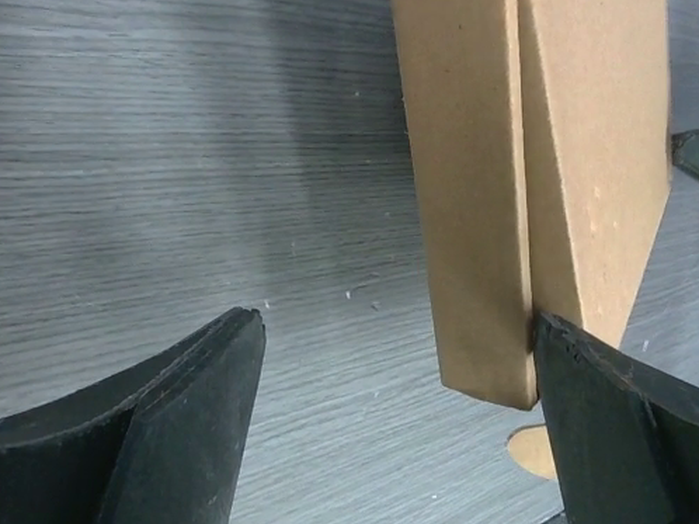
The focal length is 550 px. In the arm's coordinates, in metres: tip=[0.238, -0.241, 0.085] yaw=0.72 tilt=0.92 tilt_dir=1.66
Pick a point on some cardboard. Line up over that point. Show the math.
Cardboard: at (531, 18)
Going straight down, the gripper lands at: (281, 279)
Error right in the image ≈ 0.018 m
Error up in the image ≈ 0.076 m
Image right, in the arm's axes = (cos(yaw), sin(yaw)) = (cos(0.72), sin(0.72)) = (0.752, 0.659)
Image up, in the arm's axes = (-sin(yaw), cos(yaw)) = (-0.659, 0.752)
Move = error right × image right + error up × image up = 0.018 × (0.752, 0.659) + 0.076 × (-0.659, 0.752) = (-0.037, 0.069) m
Goal = tip + move = (0.238, -0.241) + (-0.037, 0.069) = (0.201, -0.172) m
Distance to move = √((-0.037)² + 0.069²) = 0.078 m
Already lined up (within 0.02 m)? 0.078 ≥ 0.02, so no
